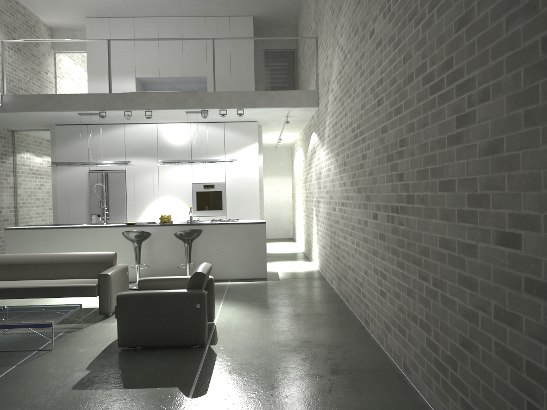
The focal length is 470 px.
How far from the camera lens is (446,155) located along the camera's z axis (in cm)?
280

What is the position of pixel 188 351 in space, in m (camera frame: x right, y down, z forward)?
(-0.79, 1.36, 4.39)

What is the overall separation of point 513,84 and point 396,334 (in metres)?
2.46

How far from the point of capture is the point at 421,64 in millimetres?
3192

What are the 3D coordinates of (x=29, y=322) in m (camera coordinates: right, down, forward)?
(-2.32, 1.12, 4.51)

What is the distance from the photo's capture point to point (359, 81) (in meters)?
5.11

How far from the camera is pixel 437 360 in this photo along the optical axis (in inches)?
119

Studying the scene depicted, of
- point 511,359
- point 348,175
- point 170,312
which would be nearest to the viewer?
point 511,359

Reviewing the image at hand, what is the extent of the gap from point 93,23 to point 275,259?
7482 millimetres

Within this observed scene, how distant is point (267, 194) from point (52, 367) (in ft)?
39.0

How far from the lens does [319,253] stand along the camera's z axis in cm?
893

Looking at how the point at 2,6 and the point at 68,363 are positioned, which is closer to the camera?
the point at 68,363

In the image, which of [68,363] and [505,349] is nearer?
[505,349]

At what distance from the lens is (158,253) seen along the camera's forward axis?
8.04 metres

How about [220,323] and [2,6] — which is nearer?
[220,323]

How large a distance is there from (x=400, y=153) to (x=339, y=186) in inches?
111

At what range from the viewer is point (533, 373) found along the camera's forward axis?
1958mm

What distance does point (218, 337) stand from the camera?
482 centimetres

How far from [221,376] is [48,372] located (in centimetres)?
146

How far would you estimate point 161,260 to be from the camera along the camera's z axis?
317 inches

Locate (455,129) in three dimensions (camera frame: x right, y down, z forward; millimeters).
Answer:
(1027, -423, 2667)

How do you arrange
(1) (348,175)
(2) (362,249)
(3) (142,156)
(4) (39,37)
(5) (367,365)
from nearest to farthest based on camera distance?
(5) (367,365)
(2) (362,249)
(1) (348,175)
(3) (142,156)
(4) (39,37)

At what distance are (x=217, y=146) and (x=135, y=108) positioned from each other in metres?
2.06
